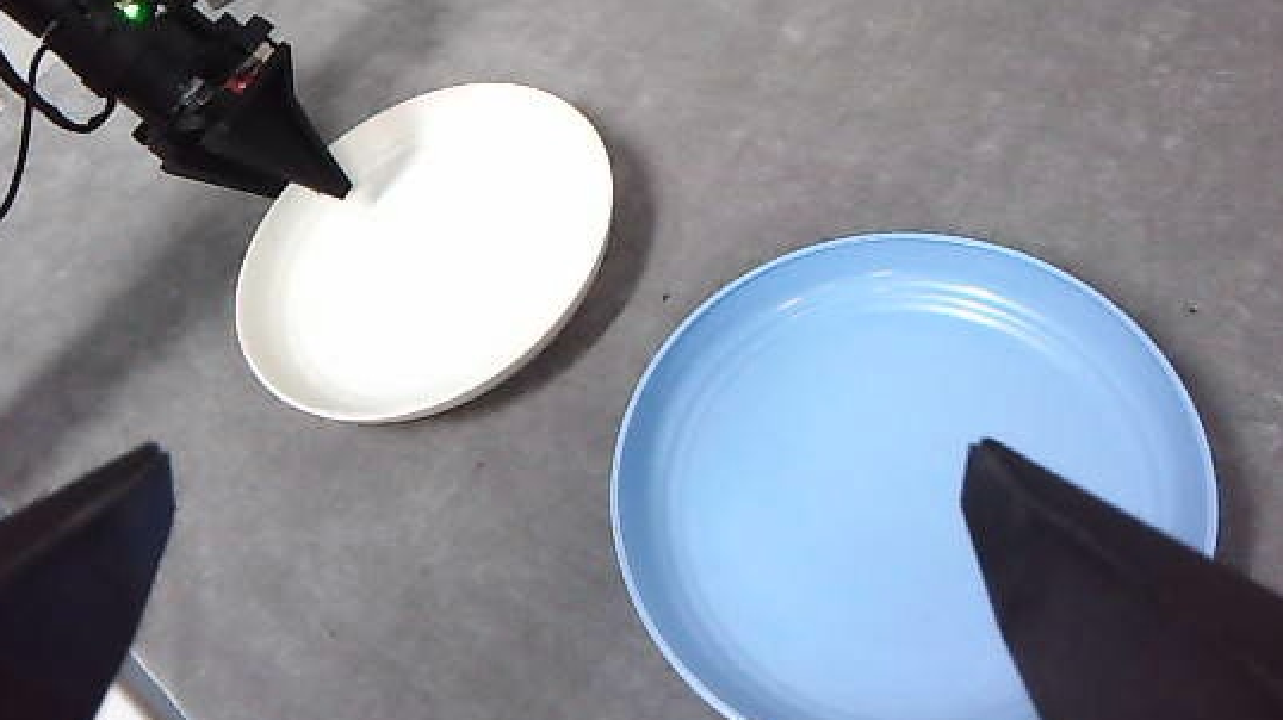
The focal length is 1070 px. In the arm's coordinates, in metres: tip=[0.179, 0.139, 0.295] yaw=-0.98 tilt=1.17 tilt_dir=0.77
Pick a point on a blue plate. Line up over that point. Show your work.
Blue plate: at (800, 425)
Going straight down, the gripper lands: below the image
Error right in the image ~ -0.007 m
Error up in the image ~ 0.164 m
Image right, in the arm's axes = (cos(yaw), sin(yaw)) = (cos(-0.98), sin(-0.98)) = (0.557, -0.830)
Image up, in the arm's axes = (-sin(yaw), cos(yaw)) = (0.830, 0.557)
Move = error right * image right + error up * image up = -0.007 * (0.557, -0.830) + 0.164 * (0.830, 0.557) = (0.132, 0.097) m
Target = tip + move = (0.179, 0.139) + (0.132, 0.097) = (0.311, 0.236) m
Length of the move = sqrt(0.132**2 + 0.097**2) = 0.164 m
Already lined up (within 0.02 m)? 0.164 >= 0.02, so no
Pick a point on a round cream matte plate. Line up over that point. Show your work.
Round cream matte plate: at (397, 299)
Going straight down, the gripper lands: below the image
Error right in the image ~ -0.191 m
Error up in the image ~ 0.274 m
Image right, in the arm's axes = (cos(yaw), sin(yaw)) = (cos(-0.98), sin(-0.98)) = (0.557, -0.830)
Image up, in the arm's axes = (-sin(yaw), cos(yaw)) = (0.830, 0.557)
Move = error right * image right + error up * image up = -0.191 * (0.557, -0.830) + 0.274 * (0.830, 0.557) = (0.121, 0.311) m
Target = tip + move = (0.179, 0.139) + (0.121, 0.311) = (0.300, 0.450) m
Length of the move = sqrt(0.121**2 + 0.311**2) = 0.334 m
Already lined up (within 0.02 m)? 0.334 >= 0.02, so no
